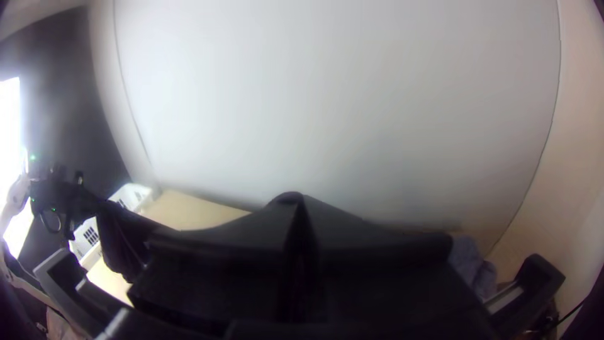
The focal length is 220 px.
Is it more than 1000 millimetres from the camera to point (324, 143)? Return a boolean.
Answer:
False
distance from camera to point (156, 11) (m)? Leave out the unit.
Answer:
0.587
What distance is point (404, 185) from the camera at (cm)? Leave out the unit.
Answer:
60.0
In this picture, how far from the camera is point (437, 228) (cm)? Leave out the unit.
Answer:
63.0
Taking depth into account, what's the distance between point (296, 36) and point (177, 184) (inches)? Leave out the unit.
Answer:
38.2
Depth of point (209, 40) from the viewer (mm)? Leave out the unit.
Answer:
583
